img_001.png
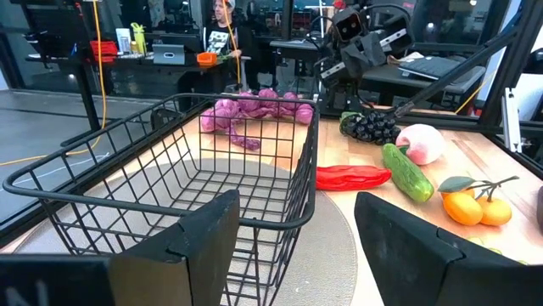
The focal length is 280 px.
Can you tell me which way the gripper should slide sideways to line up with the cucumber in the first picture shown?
right
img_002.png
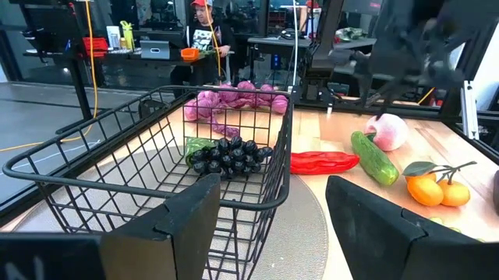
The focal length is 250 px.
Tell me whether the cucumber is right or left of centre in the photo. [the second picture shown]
right
